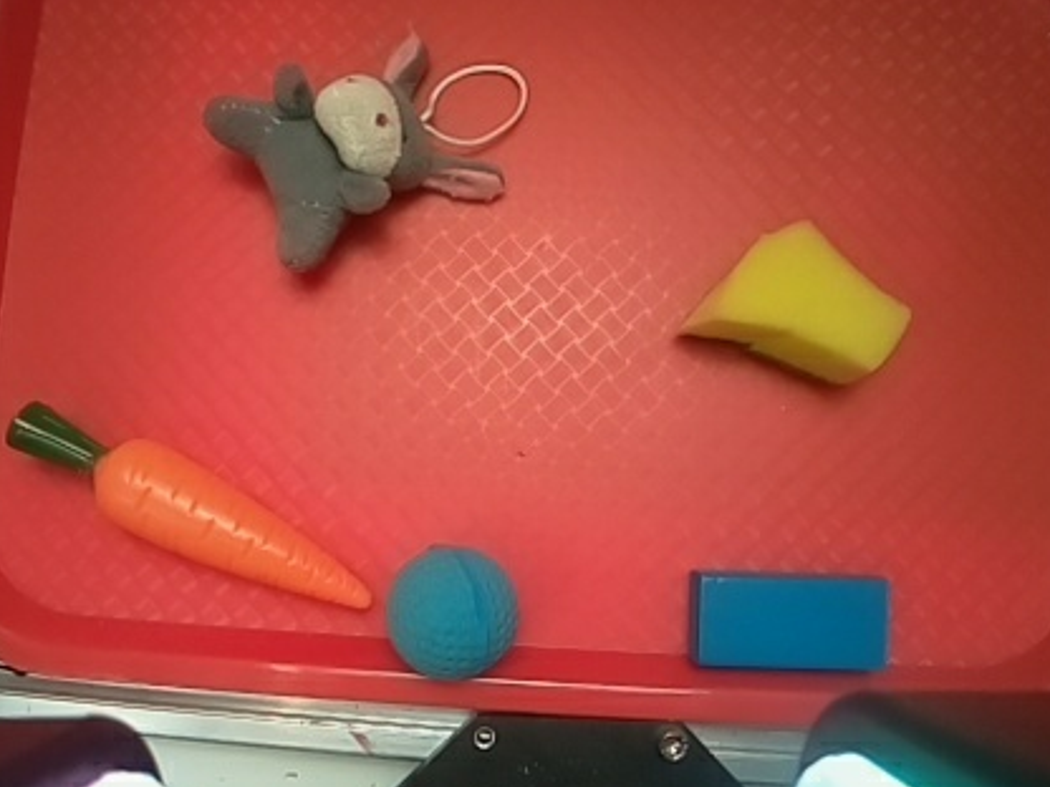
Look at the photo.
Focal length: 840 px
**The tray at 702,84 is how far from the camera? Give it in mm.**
~291 millimetres

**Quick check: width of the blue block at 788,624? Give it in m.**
~0.031 metres

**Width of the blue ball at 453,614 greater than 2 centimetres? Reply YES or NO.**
YES

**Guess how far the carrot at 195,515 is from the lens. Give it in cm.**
~26.8 centimetres

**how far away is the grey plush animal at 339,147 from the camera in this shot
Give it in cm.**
~26.3 centimetres

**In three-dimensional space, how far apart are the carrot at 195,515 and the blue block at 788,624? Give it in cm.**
~19.5 centimetres

